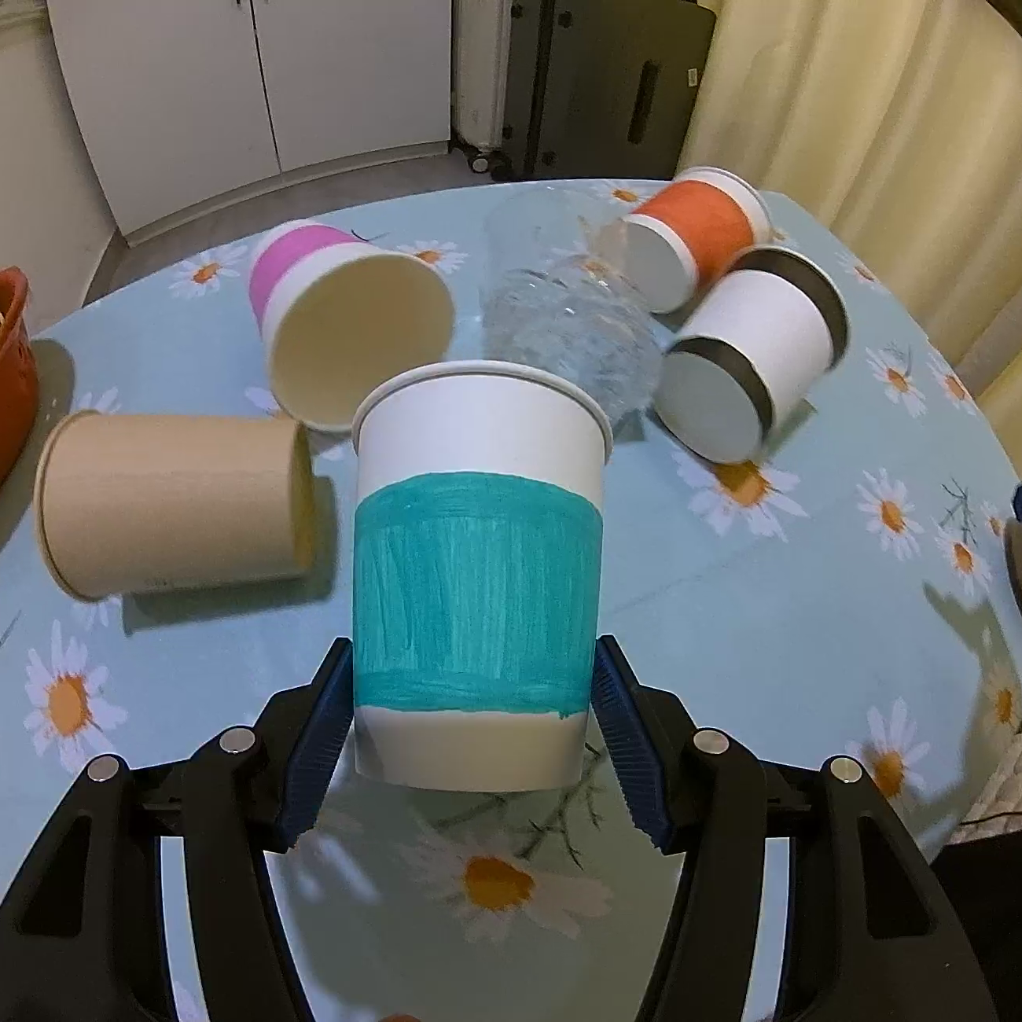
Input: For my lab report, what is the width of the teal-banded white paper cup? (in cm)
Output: 5.6 centimetres.
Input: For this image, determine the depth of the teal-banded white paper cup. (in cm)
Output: 9.4 centimetres.
